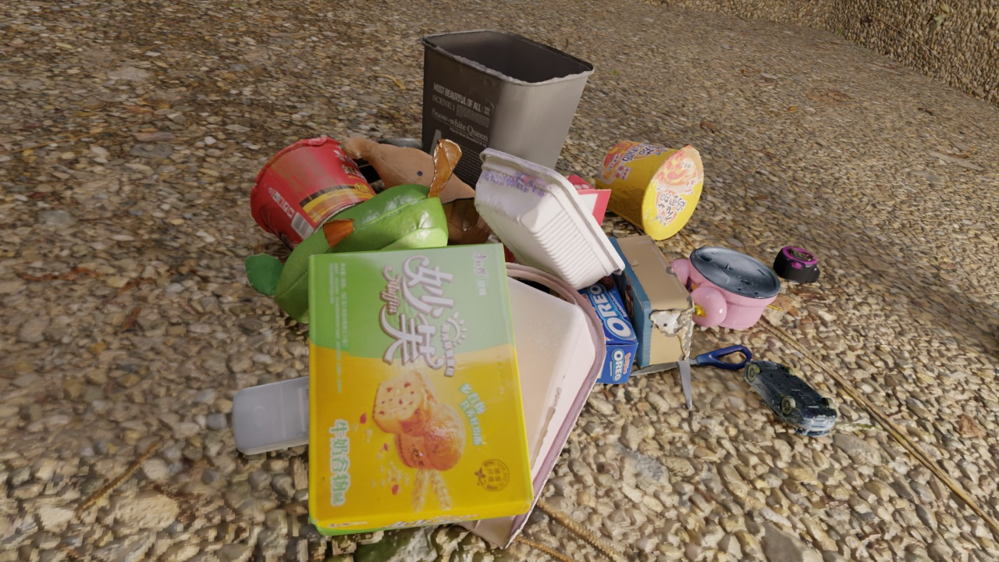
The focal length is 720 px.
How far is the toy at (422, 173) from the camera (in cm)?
85.7
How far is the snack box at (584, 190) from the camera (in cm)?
91.7
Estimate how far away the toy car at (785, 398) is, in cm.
76.7
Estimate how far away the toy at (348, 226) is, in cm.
73.6
